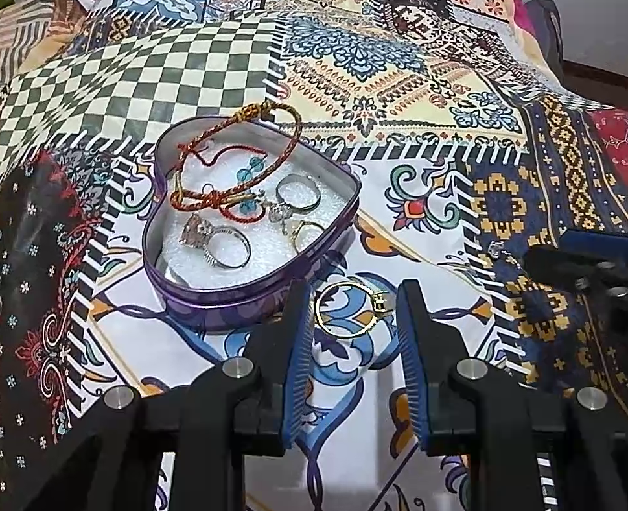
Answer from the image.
Q: How much distance separates the camera from pixel (21, 235)? Answer in m. Use a full sentence.
A: Pixel (21, 235) lies at roughly 0.186 m from the camera.
Q: How much distance separates the camera from pixel (623, 179)? Answer in m. Use a full sentence.
A: Pixel (623, 179) lies at roughly 0.238 m from the camera.
Q: How much distance separates the camera from pixel (265, 176)? Answer in m. Use a full sentence.
A: Pixel (265, 176) lies at roughly 0.182 m from the camera.
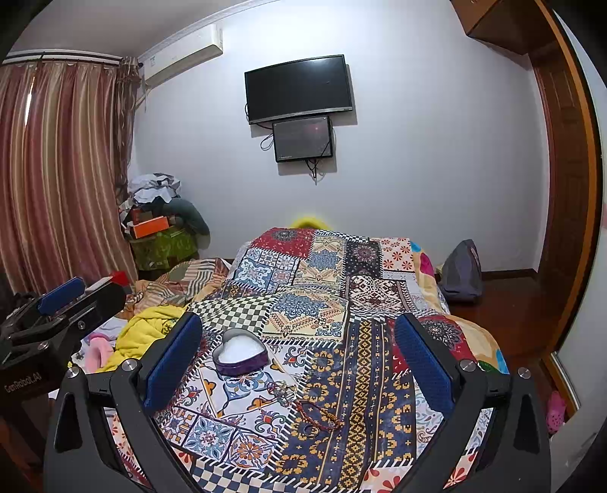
Q: How much distance separates the camera from pixel (398, 146)? Answer in m. Use a full sentence.
A: Pixel (398, 146) lies at roughly 1.346 m from the camera.
Q: How much distance separates the camera from pixel (436, 160)? Answer in m. Use a full sentence.
A: Pixel (436, 160) lies at roughly 1.302 m from the camera.
Q: How much distance separates the camera from pixel (246, 52)? Answer in m. Use a full sentence.
A: Pixel (246, 52) lies at roughly 1.308 m from the camera.
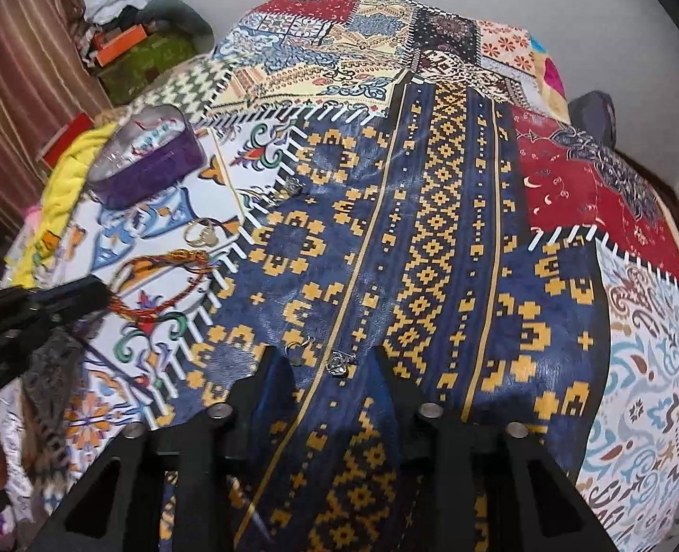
Q: How much distance separates the camera from pixel (383, 257)? Answer in m. Use a full sentence.
A: Pixel (383, 257) lies at roughly 0.150 m from the camera.
Q: How much distance separates the camera from pixel (365, 483)? Answer in m. Use a full sentence.
A: Pixel (365, 483) lies at roughly 0.088 m from the camera.
Q: How much distance separates the camera from pixel (112, 323)? Answer in m. Use a full sentence.
A: Pixel (112, 323) lies at roughly 0.130 m from the camera.
